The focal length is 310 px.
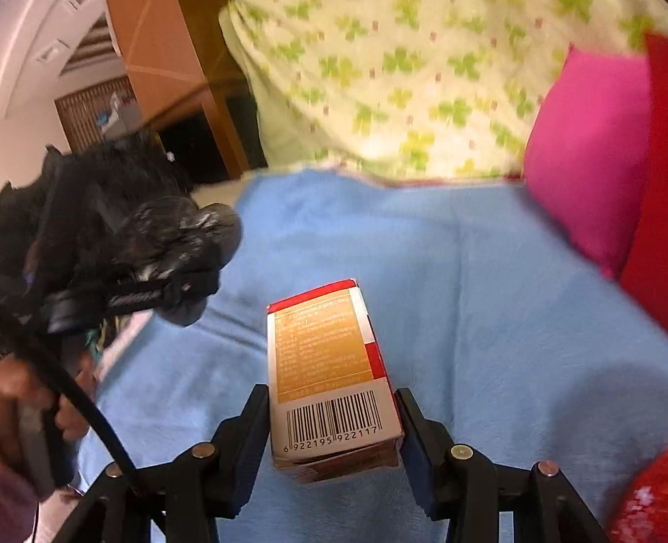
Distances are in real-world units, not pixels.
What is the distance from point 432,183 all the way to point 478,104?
0.33 meters

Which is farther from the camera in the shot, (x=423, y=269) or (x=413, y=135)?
(x=413, y=135)

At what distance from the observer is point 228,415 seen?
276mm

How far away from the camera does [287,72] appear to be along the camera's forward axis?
2.731ft

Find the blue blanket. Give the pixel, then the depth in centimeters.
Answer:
(496, 334), 27.0 centimeters

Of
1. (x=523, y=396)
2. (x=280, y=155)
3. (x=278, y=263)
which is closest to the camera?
(x=523, y=396)

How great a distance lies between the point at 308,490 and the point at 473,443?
0.14 meters

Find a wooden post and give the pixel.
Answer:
(165, 62)

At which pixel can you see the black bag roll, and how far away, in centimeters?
(174, 239), 22.1 centimeters

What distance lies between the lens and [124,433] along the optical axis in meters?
0.28

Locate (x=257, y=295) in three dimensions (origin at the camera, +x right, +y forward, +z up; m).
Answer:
(-0.115, 0.452, -0.035)

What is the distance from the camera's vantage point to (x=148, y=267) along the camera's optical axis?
0.20 m

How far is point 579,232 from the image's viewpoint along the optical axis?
1.076 ft

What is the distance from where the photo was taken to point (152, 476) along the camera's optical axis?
0.06 m

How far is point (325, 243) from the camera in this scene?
1.746 ft

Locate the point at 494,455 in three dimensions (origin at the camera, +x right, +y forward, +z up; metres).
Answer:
(0.124, 0.175, -0.134)

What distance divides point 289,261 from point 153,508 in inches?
18.43

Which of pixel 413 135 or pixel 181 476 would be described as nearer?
pixel 181 476

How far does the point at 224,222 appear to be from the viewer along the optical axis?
0.800 ft

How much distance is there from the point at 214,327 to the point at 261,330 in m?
0.08
